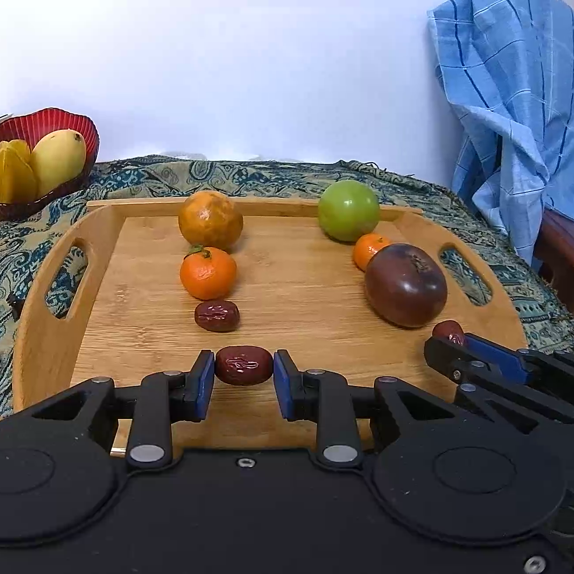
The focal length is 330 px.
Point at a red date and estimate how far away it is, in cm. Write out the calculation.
Position in the image: (217, 316)
Opposite edges: (194, 315), (239, 315)
Size in pixels = 239 − 194 = 45 px
True size ≈ 2.9 cm
Distance = focal length × true size ÷ size in pixels = 330 × 2.9 ÷ 45 = 21.3 cm
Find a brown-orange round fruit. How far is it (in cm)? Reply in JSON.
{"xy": [210, 220], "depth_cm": 25.1}
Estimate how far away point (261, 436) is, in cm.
15.8
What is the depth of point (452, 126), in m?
0.604
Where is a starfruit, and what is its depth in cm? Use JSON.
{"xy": [10, 172], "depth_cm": 30.6}
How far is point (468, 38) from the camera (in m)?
0.440
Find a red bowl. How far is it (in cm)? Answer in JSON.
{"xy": [71, 119], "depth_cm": 43.5}
